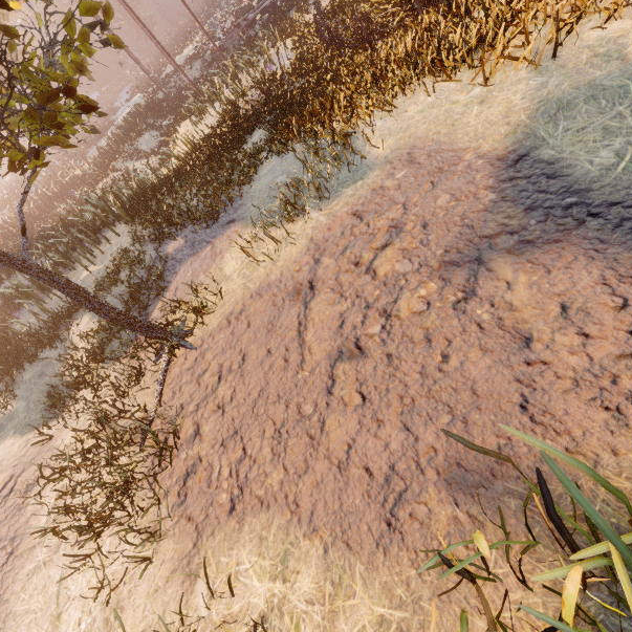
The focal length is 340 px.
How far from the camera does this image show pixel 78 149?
3834cm

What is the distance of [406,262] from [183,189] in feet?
27.1

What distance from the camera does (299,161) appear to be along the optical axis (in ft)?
21.8

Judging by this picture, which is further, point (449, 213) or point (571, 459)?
point (449, 213)

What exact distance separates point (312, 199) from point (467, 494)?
4.58 metres

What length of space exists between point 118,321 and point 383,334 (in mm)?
3863

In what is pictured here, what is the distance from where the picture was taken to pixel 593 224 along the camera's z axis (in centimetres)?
292

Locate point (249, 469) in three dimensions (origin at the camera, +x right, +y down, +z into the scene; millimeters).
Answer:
(-718, 1653, 3633)

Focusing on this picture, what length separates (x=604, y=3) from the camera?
3977mm

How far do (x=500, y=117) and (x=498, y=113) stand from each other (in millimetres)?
101

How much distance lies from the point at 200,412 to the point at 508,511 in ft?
11.9

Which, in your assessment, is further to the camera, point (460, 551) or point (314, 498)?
point (314, 498)

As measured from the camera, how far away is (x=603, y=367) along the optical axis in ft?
7.91

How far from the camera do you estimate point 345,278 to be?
4.28m

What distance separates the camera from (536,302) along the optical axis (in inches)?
113

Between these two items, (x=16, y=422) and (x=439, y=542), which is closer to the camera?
(x=439, y=542)

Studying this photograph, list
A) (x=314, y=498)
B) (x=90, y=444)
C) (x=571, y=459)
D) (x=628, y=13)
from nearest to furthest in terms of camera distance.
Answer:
(x=571, y=459) < (x=314, y=498) < (x=628, y=13) < (x=90, y=444)

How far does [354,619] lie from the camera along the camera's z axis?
2468 millimetres

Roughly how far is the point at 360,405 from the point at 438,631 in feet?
5.40

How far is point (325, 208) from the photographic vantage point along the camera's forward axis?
5317 mm

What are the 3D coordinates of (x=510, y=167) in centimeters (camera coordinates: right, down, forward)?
(214, -164, 371)

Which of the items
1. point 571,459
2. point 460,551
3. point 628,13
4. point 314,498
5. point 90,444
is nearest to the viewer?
point 571,459

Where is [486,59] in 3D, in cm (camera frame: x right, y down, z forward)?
(229, -345, 451)
